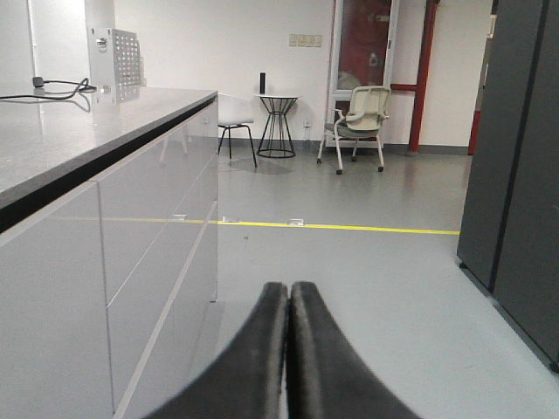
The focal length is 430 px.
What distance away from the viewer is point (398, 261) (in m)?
2.470

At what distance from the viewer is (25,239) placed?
0.429 m

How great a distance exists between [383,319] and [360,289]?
0.262 meters

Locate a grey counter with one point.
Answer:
[88, 121]

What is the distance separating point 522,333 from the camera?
1.798 meters

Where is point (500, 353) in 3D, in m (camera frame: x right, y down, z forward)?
(0.901, 0.637, 1.701)

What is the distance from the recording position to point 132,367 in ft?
2.524

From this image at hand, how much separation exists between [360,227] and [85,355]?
255.0 cm

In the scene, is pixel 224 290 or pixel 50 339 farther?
pixel 224 290

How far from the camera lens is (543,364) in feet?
5.365

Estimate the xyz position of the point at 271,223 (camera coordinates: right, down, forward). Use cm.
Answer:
(1.4, 23.3, 296.7)

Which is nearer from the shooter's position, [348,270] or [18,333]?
[18,333]

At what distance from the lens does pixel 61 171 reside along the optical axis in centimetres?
50.6

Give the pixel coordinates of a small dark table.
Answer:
[277,121]

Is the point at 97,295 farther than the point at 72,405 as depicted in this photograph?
Yes

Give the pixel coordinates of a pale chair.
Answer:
(360, 118)

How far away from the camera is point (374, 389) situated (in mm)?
72

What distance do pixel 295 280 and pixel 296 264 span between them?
19.5 centimetres

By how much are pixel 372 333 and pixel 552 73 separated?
48.32 inches

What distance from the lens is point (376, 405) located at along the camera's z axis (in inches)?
2.63
